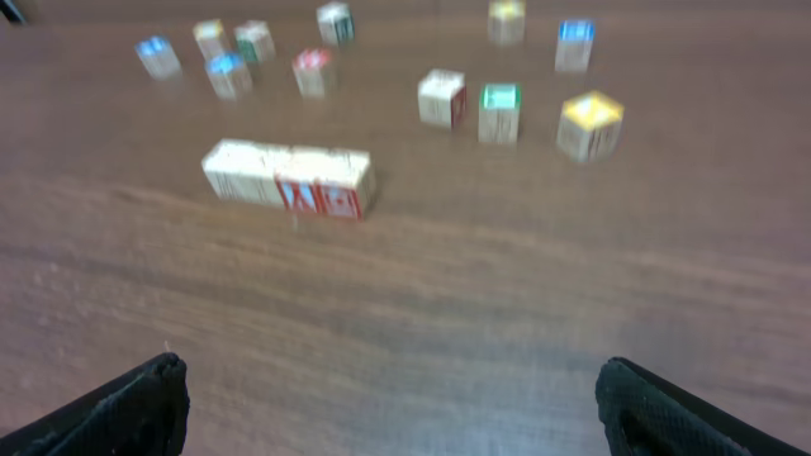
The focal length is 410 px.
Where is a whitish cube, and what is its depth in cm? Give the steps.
Position in the image: (589, 127)
Endpoints: (560, 121), (618, 132)
Size in the image = √((618 - 560)² + (132 - 121)²) = 59 px
Actual size ≈ 3.9 cm
Distance = focal length · actual size / size in the image = 410 · 3.9 / 59 = 27.1 cm
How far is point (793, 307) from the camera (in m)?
0.198
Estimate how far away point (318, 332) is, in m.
0.221
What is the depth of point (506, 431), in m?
0.175
